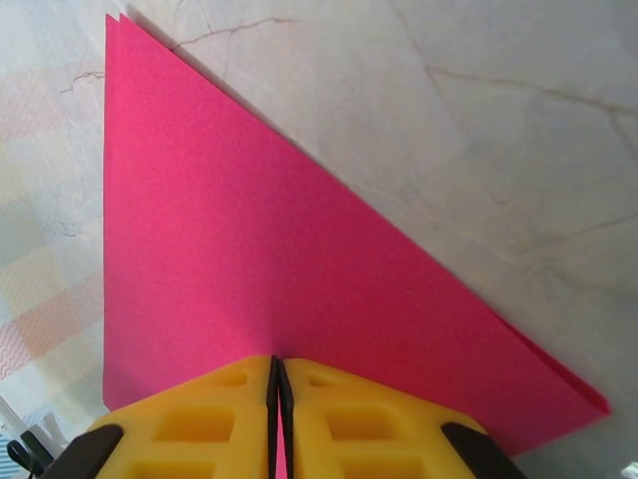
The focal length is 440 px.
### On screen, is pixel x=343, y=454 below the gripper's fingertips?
yes

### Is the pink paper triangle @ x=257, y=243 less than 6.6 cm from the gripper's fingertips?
yes

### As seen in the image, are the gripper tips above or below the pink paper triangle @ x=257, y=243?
below

